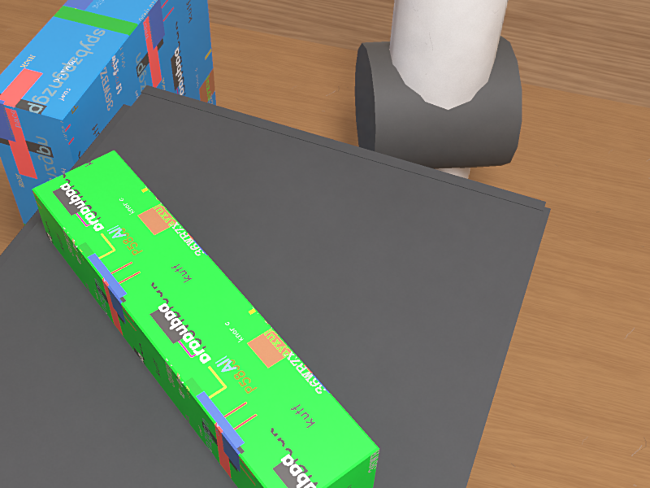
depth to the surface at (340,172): 19.4 in.
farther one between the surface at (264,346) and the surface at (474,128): The surface at (474,128).
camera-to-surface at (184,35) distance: 25.8 in.
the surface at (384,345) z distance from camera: 16.6 in.
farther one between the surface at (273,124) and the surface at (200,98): The surface at (200,98).
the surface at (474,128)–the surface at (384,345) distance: 10.7 in.
